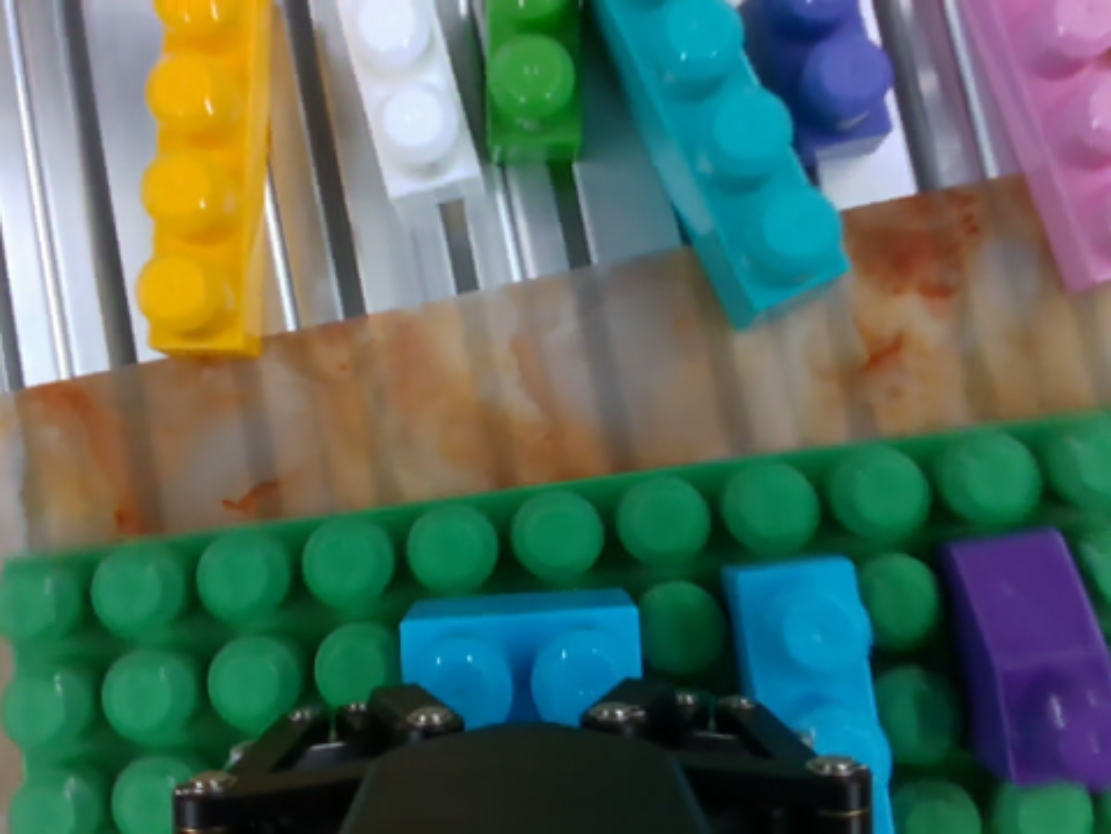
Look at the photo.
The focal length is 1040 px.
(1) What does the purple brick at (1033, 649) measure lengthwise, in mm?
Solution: It measures roughly 62 millimeters.
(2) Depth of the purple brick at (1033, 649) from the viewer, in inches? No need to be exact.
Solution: Somewhere near 10 inches.
